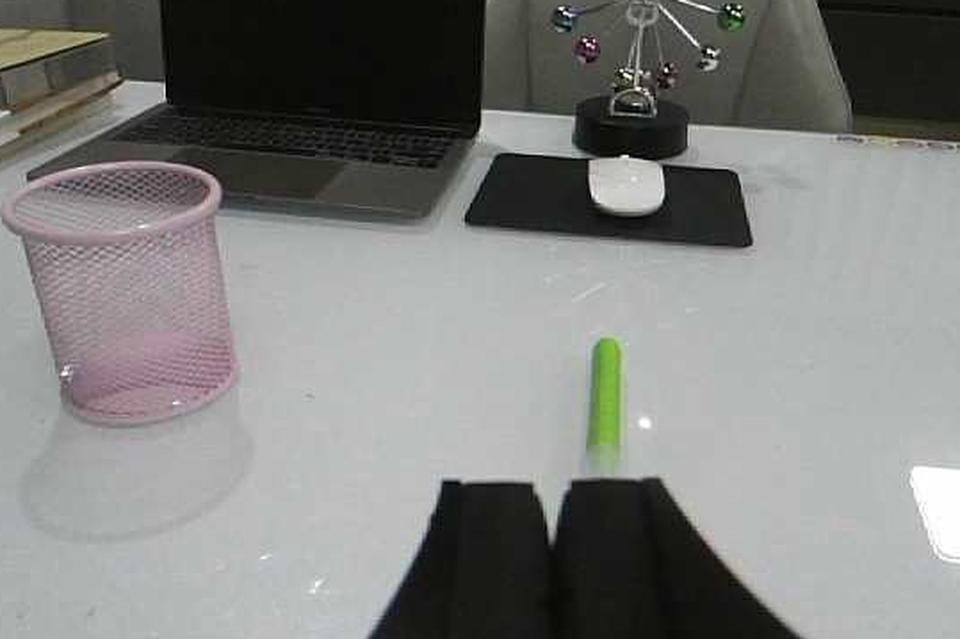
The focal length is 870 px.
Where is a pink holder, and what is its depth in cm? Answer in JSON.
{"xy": [118, 234], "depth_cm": 36.6}
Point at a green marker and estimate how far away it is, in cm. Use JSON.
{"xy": [604, 429], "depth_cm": 39.9}
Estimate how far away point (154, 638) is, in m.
0.31
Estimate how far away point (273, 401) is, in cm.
43.2
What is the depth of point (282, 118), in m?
0.80
